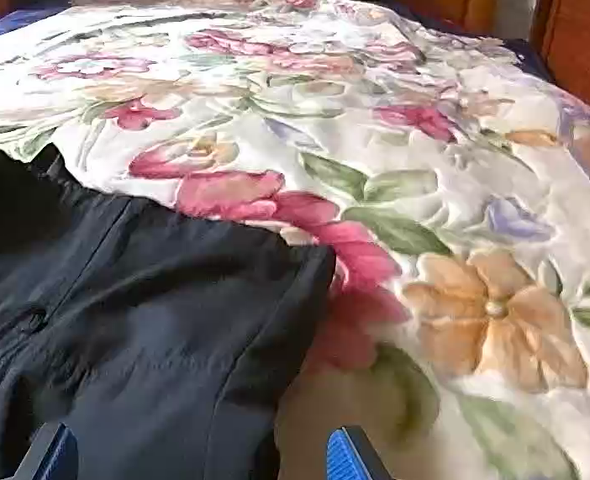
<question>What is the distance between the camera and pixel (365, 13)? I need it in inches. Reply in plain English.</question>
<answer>The distance from the camera to pixel (365, 13) is 56.8in.</answer>
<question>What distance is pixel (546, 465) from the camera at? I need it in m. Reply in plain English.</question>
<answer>From where the picture was taken, pixel (546, 465) is about 0.256m away.</answer>
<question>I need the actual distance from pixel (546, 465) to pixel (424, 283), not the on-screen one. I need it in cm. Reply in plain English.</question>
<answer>The estimated distance from pixel (424, 283) to pixel (546, 465) is 17.2cm.</answer>
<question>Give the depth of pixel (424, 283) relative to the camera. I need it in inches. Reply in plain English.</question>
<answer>Along the camera's viewing axis, pixel (424, 283) is 15.4in out.</answer>
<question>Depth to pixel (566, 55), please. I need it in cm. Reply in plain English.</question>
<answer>Pixel (566, 55) has a depth from the camera of 122.5cm.</answer>
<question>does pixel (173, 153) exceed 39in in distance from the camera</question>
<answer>no</answer>
